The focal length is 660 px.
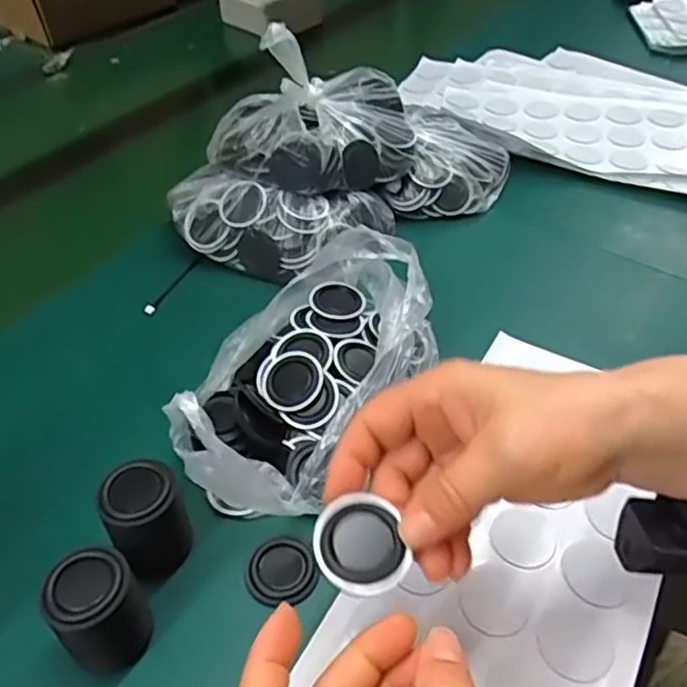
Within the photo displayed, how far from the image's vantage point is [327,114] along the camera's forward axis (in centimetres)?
51.9

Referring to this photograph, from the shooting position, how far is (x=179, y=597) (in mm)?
357

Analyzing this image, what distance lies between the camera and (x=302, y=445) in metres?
0.401

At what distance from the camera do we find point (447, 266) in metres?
0.593

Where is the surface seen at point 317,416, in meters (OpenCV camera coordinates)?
(-0.016, 0.044, 0.403)

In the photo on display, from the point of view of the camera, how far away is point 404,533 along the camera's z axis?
268 mm

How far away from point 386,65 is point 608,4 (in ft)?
2.052

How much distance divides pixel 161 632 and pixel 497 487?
8.06 inches

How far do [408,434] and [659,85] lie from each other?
622 mm

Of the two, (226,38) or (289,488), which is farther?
(226,38)

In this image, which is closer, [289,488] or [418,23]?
[289,488]

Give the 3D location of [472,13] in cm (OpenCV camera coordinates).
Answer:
(23.4, -59.9, 119.6)

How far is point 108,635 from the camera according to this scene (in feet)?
1.035

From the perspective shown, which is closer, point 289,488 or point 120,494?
point 120,494

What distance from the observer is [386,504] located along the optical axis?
277 millimetres

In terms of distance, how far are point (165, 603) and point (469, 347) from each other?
36.0 cm

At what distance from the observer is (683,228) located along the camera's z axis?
0.555 m

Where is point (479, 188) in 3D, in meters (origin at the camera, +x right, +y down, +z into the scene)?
(0.118, -0.135, 0.575)

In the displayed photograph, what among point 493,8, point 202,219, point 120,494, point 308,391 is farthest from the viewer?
point 493,8

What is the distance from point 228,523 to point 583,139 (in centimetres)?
50.3

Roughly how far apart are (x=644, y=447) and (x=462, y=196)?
1.133 ft

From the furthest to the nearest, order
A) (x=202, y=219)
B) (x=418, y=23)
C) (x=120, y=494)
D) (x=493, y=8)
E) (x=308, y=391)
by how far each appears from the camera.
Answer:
(x=418, y=23)
(x=493, y=8)
(x=202, y=219)
(x=308, y=391)
(x=120, y=494)

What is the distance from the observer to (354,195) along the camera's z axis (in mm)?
529
